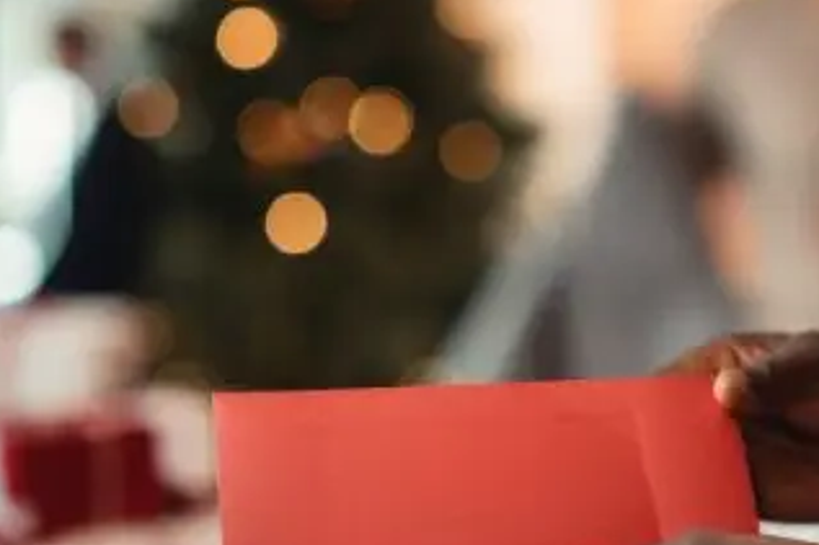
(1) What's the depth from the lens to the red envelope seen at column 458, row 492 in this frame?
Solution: ~4.6 feet.
